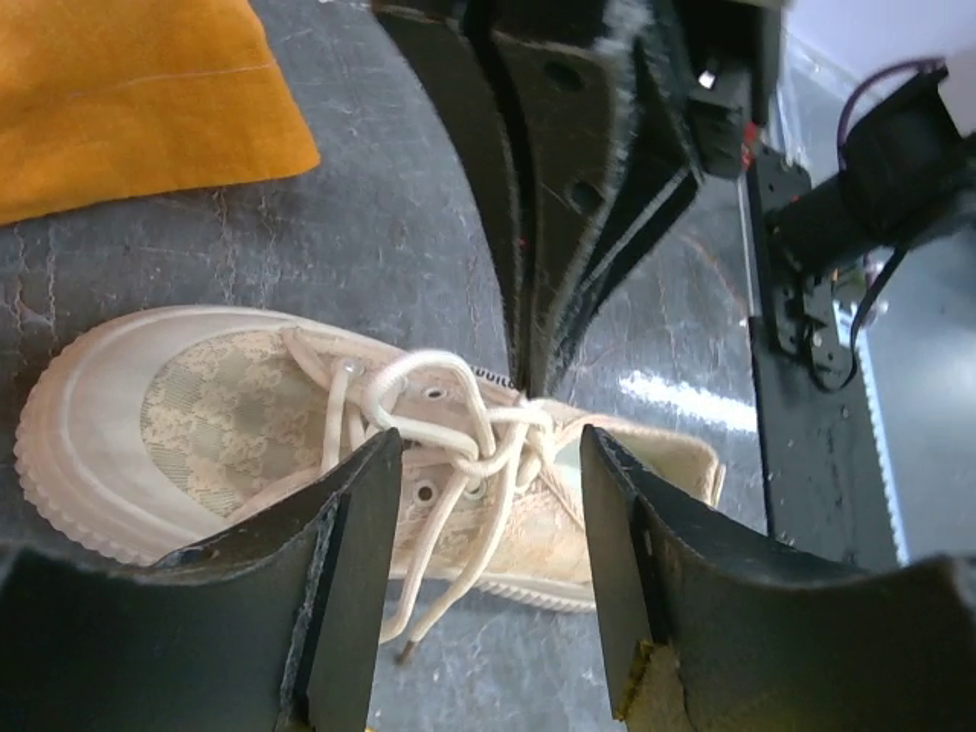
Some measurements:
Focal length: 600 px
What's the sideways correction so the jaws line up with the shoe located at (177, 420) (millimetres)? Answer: 97 millimetres left
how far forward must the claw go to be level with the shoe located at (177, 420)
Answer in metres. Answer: 0.024 metres
